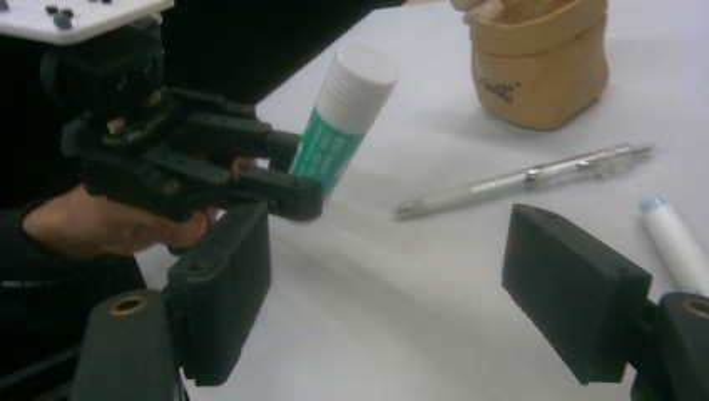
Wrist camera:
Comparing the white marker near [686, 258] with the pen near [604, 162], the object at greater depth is the pen.
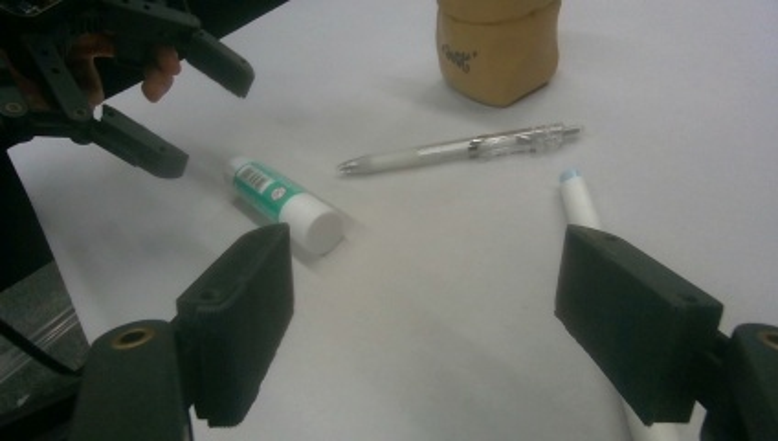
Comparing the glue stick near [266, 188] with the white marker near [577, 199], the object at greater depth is the glue stick.
